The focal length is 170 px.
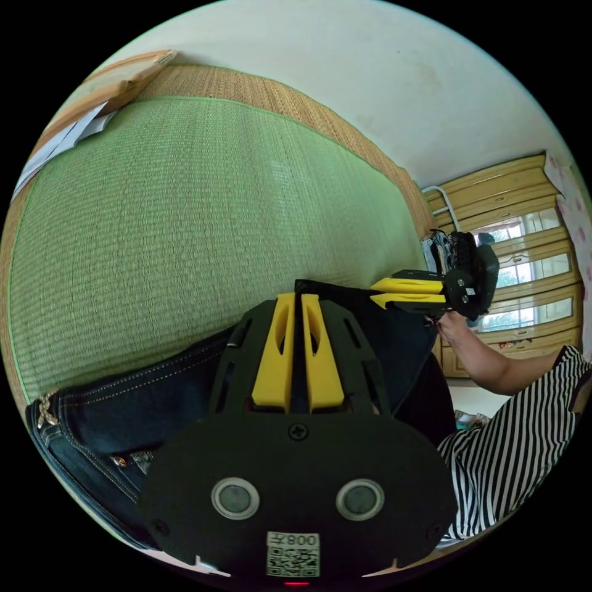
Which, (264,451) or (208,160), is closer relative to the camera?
(264,451)

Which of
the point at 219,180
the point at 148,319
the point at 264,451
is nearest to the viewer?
the point at 264,451

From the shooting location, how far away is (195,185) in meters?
0.186

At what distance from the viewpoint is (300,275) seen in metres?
0.279

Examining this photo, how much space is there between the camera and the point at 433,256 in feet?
2.925

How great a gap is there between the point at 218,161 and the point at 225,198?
8.0cm

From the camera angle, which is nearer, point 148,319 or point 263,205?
point 148,319

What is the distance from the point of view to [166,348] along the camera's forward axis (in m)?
0.153

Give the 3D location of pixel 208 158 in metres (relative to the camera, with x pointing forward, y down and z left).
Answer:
(0.196, -0.227, 0.142)

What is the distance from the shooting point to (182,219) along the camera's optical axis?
175mm

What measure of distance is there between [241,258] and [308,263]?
119 mm

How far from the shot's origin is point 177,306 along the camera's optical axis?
16.7cm

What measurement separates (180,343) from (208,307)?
5.2 centimetres

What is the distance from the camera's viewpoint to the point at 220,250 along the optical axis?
0.204m

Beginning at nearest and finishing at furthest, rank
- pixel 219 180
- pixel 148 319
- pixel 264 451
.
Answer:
pixel 264 451 < pixel 148 319 < pixel 219 180

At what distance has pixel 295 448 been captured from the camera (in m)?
0.043

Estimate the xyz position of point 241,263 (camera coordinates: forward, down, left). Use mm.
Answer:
(220, -53, 75)

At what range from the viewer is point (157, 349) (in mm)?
147

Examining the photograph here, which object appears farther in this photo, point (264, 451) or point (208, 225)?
point (208, 225)

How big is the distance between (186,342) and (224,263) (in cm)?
10.7

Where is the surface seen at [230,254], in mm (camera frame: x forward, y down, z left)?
(212, -62, 89)

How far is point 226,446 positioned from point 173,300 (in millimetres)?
176

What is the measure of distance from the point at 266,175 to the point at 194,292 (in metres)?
0.238
